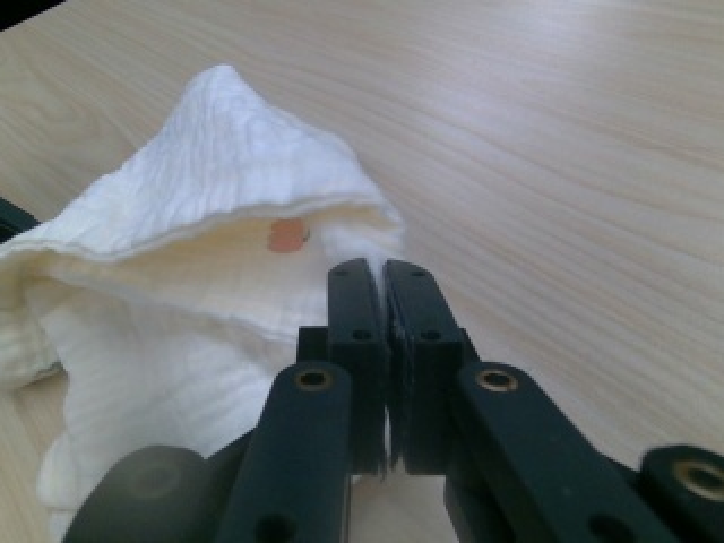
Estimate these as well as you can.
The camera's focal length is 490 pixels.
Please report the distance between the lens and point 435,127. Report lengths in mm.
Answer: Approximately 245 mm
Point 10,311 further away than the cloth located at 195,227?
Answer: Yes
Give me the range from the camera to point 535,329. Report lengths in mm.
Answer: Approximately 169 mm
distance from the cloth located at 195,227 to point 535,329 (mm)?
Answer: Approximately 115 mm
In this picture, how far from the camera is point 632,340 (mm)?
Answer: Approximately 163 mm
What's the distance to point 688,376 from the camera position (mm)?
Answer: Approximately 153 mm
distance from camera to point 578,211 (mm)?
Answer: Approximately 200 mm
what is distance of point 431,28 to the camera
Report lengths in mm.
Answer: Approximately 309 mm
